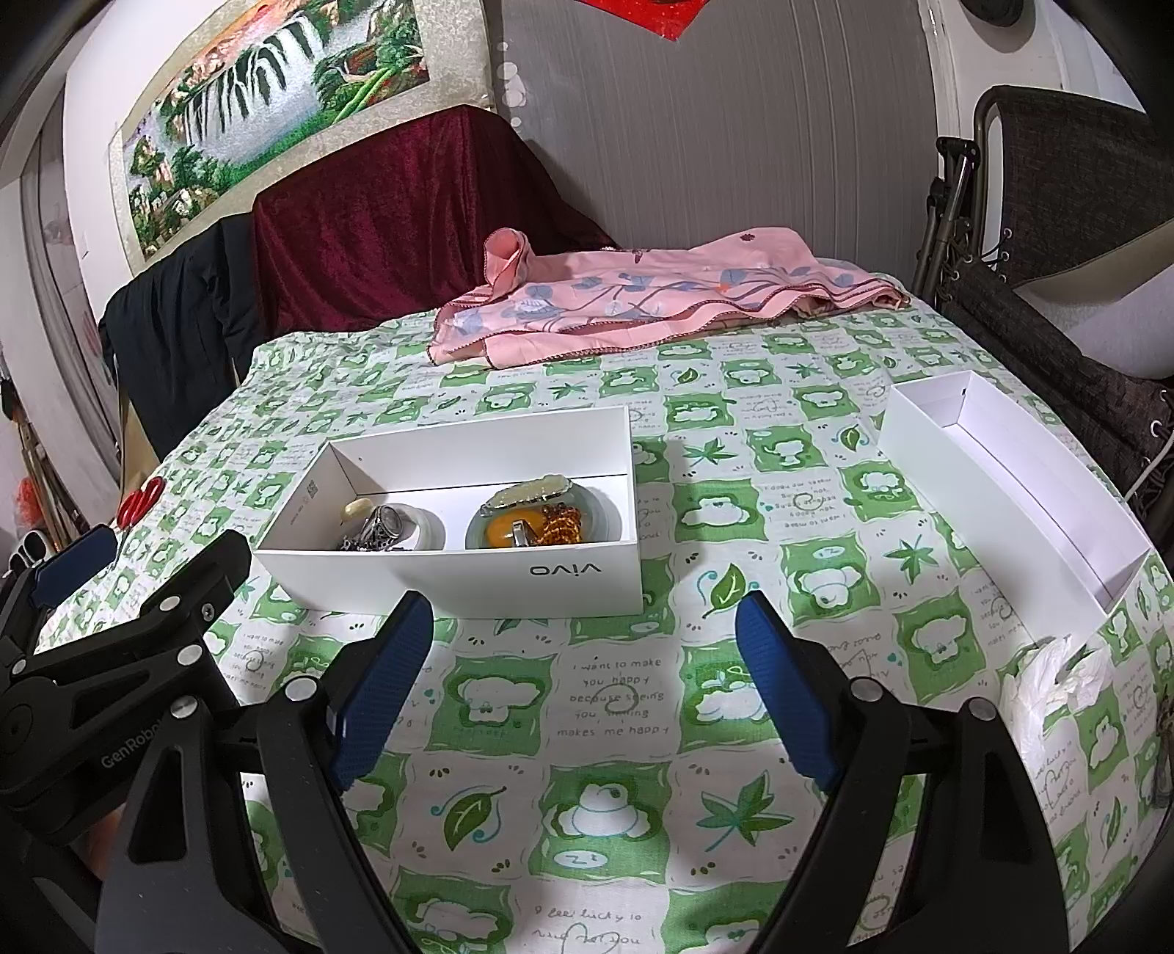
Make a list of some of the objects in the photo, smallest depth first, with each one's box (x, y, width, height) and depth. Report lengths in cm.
- white cardboard box: [256, 407, 387, 212], 25.5 cm
- pink patterned cloth: [429, 227, 479, 141], 45.3 cm
- dark red velvet cloth: [254, 106, 360, 231], 50.0 cm

